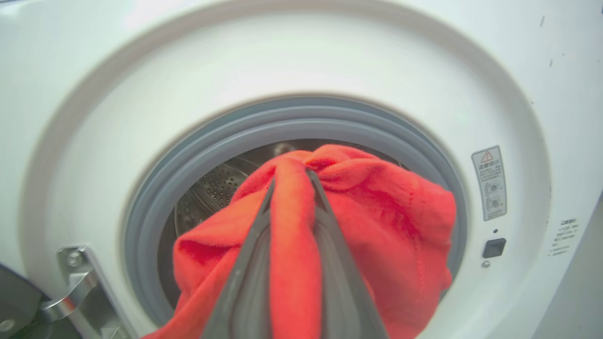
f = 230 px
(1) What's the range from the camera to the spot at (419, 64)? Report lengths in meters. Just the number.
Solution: 0.171
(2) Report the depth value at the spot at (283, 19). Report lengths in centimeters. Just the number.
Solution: 15.3
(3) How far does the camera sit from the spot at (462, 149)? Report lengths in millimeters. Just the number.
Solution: 203
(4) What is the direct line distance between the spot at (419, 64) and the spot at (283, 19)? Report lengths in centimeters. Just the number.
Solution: 10.4
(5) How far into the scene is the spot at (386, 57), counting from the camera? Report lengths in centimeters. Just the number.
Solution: 16.8
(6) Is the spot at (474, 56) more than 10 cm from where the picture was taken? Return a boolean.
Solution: True
